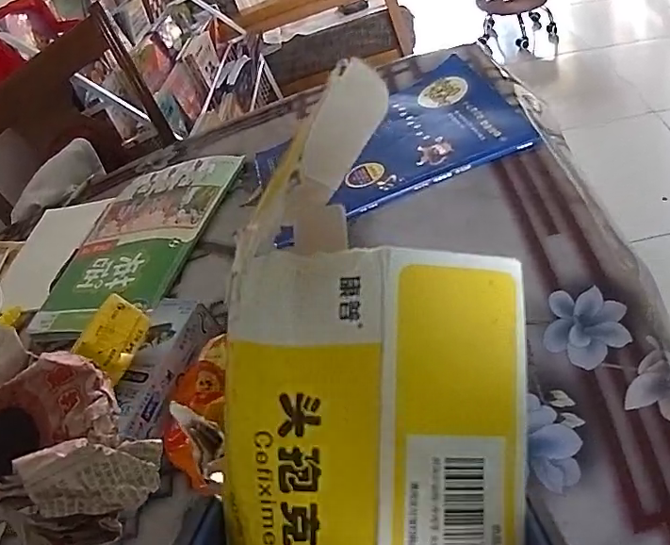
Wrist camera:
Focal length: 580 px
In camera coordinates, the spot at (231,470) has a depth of 10.4 cm.
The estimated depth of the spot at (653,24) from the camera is 219.6 cm.
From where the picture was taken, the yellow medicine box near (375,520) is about 9.9 cm away.
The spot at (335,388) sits 10.7 cm from the camera.
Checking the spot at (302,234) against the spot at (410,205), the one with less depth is the spot at (302,234).
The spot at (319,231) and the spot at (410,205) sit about 37.9 cm from each other.
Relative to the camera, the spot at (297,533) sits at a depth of 9.9 cm.
